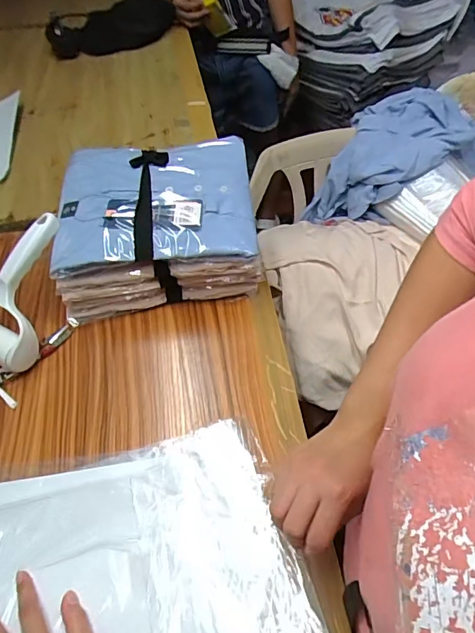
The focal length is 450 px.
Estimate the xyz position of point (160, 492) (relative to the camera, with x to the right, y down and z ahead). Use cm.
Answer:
(-7.8, 17.8, 45.0)

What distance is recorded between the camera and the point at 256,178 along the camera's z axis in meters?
1.007

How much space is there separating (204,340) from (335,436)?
23.6 cm

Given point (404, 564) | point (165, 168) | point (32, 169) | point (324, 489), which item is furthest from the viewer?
point (32, 169)

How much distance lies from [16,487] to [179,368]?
0.214 m

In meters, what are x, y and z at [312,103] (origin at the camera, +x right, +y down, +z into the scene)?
(0.256, -0.731, 1.527)

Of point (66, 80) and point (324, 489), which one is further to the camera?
point (66, 80)

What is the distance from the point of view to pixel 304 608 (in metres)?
0.394

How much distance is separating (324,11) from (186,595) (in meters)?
1.819

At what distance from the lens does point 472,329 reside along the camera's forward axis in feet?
0.731

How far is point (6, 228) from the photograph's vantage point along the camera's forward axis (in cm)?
68.7

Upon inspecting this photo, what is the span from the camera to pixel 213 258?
0.540 metres

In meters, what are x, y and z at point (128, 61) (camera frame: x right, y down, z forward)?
(-0.237, -0.555, 0.967)

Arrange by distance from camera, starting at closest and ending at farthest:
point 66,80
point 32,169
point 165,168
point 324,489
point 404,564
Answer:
1. point 404,564
2. point 324,489
3. point 165,168
4. point 32,169
5. point 66,80

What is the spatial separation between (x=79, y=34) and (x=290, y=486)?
3.514 feet

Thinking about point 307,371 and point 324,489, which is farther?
point 307,371

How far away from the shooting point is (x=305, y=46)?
156.9cm

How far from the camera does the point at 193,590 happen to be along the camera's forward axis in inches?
15.95

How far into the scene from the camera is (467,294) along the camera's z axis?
367 mm

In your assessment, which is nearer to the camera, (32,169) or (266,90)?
(32,169)

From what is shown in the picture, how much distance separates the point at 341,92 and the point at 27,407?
4.667 ft

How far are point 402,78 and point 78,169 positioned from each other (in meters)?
1.354

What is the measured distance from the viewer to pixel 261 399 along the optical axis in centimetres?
52.1
